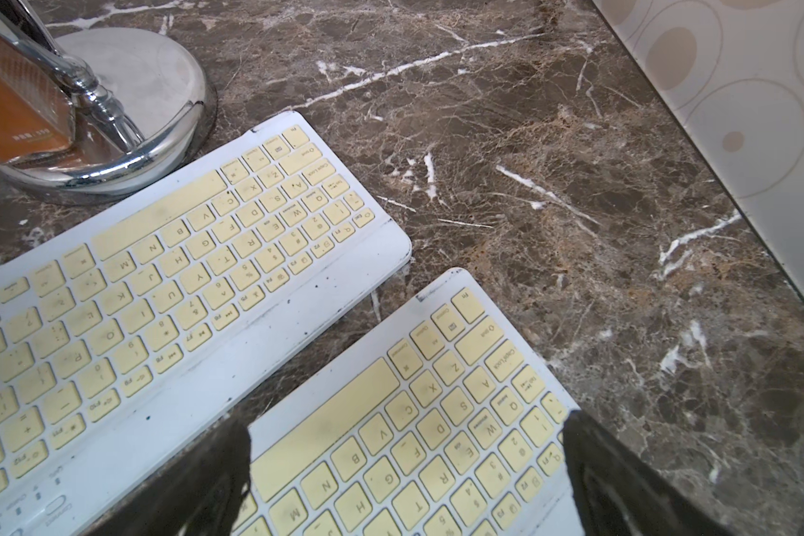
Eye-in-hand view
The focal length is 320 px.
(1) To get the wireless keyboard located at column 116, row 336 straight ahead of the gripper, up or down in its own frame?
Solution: You'd move down.
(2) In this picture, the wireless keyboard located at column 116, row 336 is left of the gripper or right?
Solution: The wireless keyboard located at column 116, row 336? left.
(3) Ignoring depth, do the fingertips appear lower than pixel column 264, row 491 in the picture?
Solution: No.
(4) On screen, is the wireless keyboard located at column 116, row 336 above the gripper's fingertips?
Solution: Yes.
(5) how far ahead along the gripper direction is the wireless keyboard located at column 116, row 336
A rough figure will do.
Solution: 0.07 meters along the approach axis.
